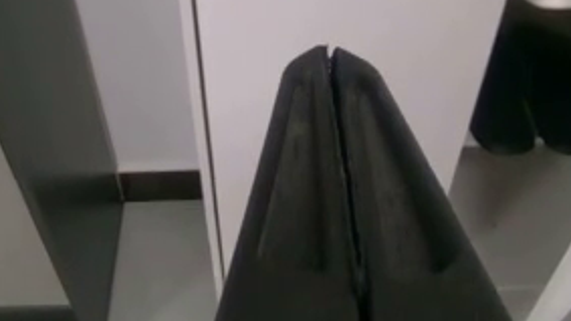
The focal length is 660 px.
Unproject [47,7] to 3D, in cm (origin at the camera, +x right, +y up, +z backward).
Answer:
(-25.8, 16.5, -70.3)

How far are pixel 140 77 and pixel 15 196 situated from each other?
314 millimetres

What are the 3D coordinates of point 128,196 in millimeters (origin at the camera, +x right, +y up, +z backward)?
(-265, -59, -1118)

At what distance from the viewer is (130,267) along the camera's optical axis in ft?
3.44

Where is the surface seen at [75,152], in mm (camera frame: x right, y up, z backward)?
(-260, 10, -818)

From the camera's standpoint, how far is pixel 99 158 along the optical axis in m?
0.95

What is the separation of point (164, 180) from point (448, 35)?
671 mm

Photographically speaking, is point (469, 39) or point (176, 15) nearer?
point (469, 39)

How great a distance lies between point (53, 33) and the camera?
729 millimetres

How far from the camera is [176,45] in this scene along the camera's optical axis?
87.8 cm

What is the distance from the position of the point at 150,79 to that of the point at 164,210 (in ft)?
0.86

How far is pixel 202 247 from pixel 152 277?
0.296ft

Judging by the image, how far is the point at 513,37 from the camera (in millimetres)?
831

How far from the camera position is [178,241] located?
3.531ft

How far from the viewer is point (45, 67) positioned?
69.8 cm

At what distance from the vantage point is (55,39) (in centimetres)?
73.8

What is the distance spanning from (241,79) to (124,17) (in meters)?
0.36

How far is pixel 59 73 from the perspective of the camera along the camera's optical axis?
748 mm

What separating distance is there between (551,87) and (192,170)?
56.0 cm
